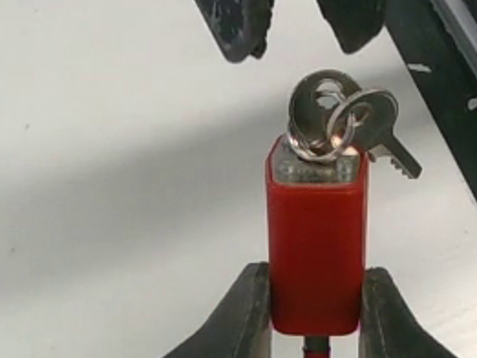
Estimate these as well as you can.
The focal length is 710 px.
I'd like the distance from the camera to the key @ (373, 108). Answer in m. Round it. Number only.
0.13
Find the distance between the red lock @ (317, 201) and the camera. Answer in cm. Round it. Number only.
12
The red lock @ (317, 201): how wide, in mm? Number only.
17
